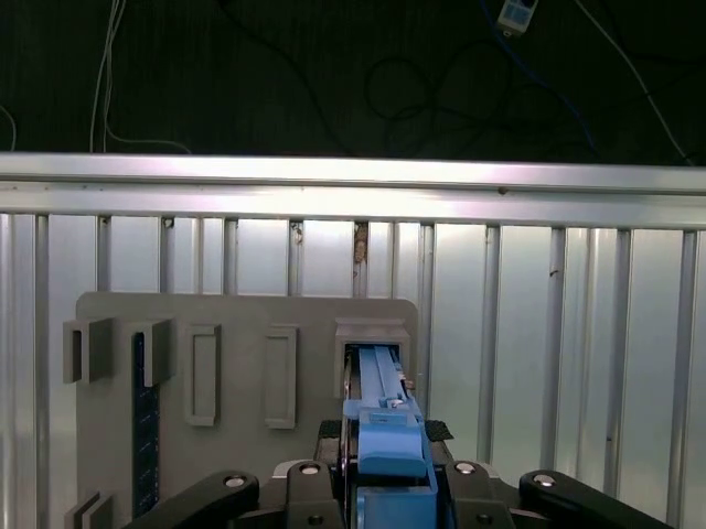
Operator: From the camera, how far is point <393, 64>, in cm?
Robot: around 107.7 cm
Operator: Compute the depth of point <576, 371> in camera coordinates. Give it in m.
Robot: around 0.269 m
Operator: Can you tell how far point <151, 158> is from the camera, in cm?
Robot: around 26.6 cm
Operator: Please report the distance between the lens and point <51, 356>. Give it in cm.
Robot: around 27.3 cm
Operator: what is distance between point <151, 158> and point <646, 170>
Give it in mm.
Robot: around 300 mm
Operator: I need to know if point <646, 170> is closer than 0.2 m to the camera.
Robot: no
